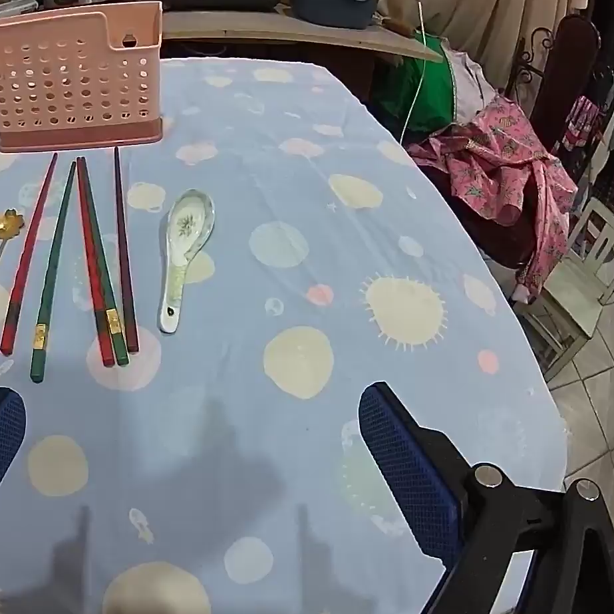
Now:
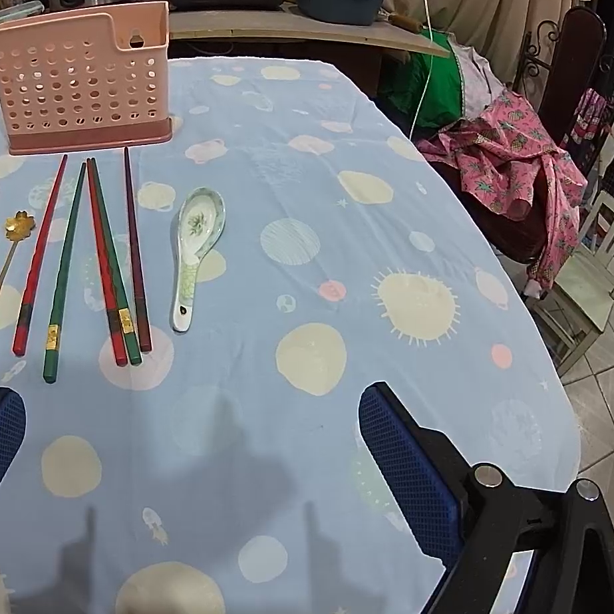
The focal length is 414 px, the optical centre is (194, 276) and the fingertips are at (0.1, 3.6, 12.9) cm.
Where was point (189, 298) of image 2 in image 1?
[176, 300]
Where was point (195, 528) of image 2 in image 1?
[182, 528]
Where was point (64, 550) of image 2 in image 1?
[56, 549]
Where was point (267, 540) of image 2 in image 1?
[253, 542]
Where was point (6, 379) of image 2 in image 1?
out of view
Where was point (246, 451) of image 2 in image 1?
[234, 452]
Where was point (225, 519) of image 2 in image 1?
[212, 520]
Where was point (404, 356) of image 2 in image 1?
[391, 361]
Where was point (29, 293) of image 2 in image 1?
[17, 291]
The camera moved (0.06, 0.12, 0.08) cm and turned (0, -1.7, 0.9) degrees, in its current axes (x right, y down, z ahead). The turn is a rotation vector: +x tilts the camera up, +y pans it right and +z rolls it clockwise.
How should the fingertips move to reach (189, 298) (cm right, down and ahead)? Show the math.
Same point in image 1: (176, 300)
Lens distortion: small
Corrected for the turn = (176, 300) rotated by (0, 1.7, -0.9) degrees = (189, 300)
Parallax in y = 300 - 298 = 2 px, too small to triangulate
Estimated depth ≈ 27.3 cm
Right of the camera = (x - centre x) × depth / focal length = (189 - 194) × 27.3 / 414 = -0.3 cm
Down from the camera = (y - centre y) × depth / focal length = (298 - 276) × 27.3 / 414 = 1.5 cm
Offset = (right, down, depth) - fingertips = (-0.3, 1.5, 27.3) - (0.1, 3.6, 12.9) = (-0.4, -2.1, 14.4) cm
Between the fingers? no
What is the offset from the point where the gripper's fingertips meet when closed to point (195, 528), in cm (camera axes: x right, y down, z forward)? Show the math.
Same point in image 1: (182, 528)
Lens distortion: too large to triangulate
Estimated depth ≈ 17.4 cm
Right of the camera ≈ 0.1 cm
Down from the camera ≈ 12.3 cm
Offset = (right, down, depth) - fingertips = (0.1, 12.3, 17.4) - (0.1, 3.6, 12.9) = (0.0, 8.7, 4.5) cm
Between the fingers? no
